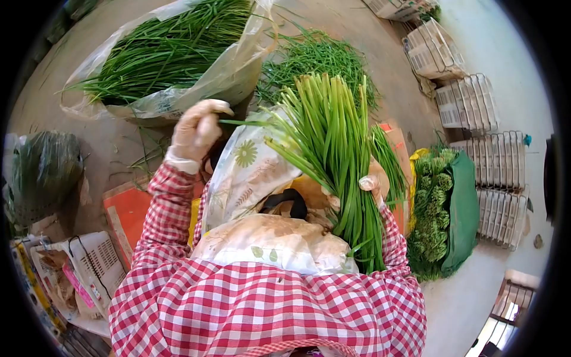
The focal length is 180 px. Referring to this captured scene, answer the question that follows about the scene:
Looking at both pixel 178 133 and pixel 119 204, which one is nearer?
pixel 178 133

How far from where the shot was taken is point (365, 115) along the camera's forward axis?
25.2cm

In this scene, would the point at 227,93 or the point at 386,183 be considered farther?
the point at 227,93

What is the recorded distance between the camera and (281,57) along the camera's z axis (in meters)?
0.76

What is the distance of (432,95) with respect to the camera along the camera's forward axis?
112.9 centimetres

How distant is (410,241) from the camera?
1.06 metres

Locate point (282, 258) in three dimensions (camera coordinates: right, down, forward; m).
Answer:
(0.003, 0.095, 0.209)

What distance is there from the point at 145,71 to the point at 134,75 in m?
0.03

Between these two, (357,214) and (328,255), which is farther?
(357,214)

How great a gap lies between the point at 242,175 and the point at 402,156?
0.65m

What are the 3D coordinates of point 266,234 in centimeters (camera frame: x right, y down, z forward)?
(-1.9, 7.3, 23.8)

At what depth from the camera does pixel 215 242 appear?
0.776 feet

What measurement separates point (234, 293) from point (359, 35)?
4.891 feet

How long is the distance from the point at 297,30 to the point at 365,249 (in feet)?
3.59

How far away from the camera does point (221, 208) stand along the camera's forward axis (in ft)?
1.26

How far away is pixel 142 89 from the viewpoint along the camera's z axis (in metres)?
0.33

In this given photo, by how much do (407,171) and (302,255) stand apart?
712 millimetres

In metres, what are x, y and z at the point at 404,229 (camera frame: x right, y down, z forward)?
(0.903, 0.358, 1.063)

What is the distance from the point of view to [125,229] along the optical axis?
0.61 meters

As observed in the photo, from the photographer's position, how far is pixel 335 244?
0.25 metres

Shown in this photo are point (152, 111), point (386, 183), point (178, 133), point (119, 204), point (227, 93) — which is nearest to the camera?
point (178, 133)

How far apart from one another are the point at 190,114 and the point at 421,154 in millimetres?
1499

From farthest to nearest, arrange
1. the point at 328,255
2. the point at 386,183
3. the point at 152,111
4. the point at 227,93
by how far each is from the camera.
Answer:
the point at 227,93
the point at 386,183
the point at 152,111
the point at 328,255
